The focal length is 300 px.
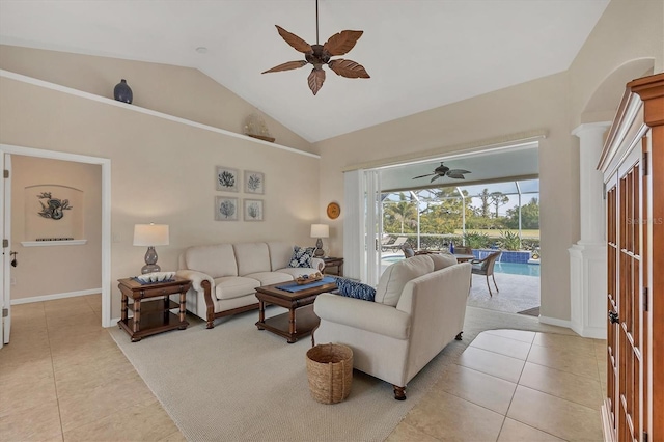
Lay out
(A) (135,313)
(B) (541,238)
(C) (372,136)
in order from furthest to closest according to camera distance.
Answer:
(C) (372,136)
(B) (541,238)
(A) (135,313)

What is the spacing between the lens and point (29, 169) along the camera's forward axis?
4789mm

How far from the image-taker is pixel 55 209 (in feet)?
16.5

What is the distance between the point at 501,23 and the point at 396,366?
11.6 ft

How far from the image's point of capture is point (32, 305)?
4.56 m

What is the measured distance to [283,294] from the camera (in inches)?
132

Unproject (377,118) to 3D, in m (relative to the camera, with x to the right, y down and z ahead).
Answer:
(0.81, -1.83, 5.39)

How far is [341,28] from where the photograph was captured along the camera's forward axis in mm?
3639

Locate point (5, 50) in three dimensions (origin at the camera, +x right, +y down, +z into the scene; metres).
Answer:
(-3.61, -1.89, 3.33)

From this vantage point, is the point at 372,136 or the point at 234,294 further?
the point at 372,136

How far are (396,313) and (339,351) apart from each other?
57 cm

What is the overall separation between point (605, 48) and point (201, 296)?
5069mm

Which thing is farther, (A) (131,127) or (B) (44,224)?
(B) (44,224)

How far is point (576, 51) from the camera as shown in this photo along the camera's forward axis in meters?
3.39

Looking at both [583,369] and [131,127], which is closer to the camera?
[583,369]

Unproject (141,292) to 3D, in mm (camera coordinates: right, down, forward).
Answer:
(-2085, 778, 3297)

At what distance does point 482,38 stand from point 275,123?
152 inches

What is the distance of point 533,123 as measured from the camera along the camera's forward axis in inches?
153

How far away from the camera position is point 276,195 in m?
5.77

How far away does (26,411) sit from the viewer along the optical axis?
6.74 ft

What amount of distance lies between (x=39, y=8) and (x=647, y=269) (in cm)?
499

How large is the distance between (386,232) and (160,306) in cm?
810

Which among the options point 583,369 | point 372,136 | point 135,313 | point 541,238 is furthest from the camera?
point 372,136
